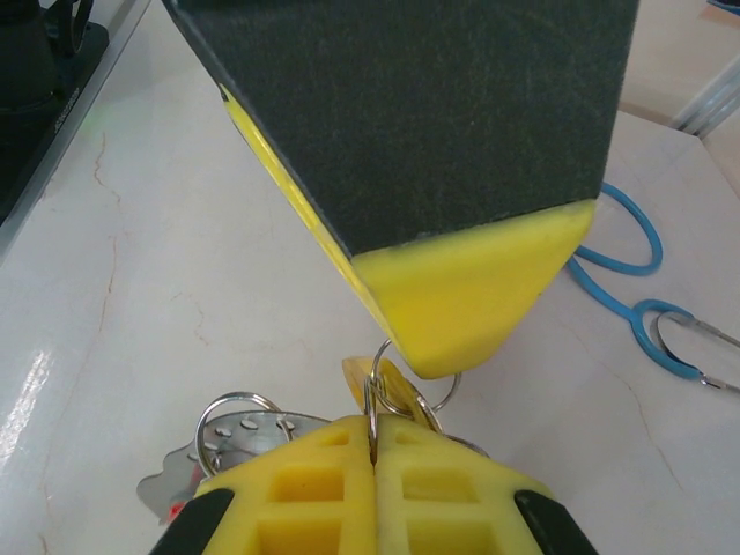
Does pixel (405, 29) lie farther from the camera than pixel (688, 519)? Yes or no?
no

Does pixel (176, 74) lie farther from the camera than pixel (375, 338)? Yes or no?
yes

Does pixel (87, 282) lie farther from the camera than pixel (41, 430)? Yes or no?
yes

